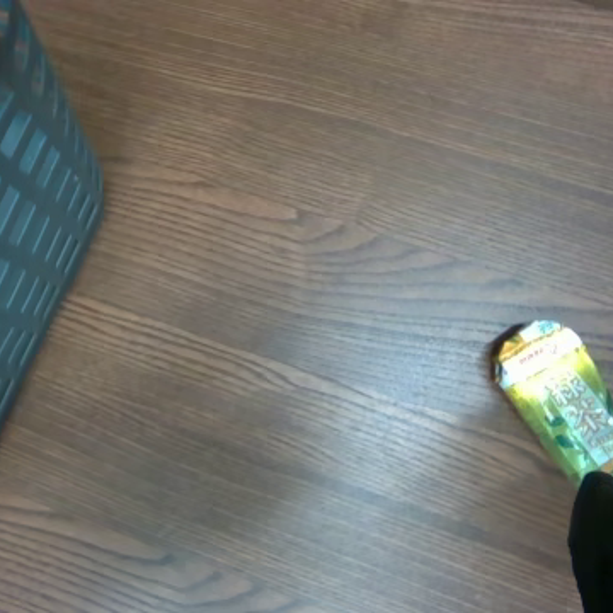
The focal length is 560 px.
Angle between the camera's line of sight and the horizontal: 80 degrees
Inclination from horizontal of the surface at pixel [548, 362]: 11 degrees
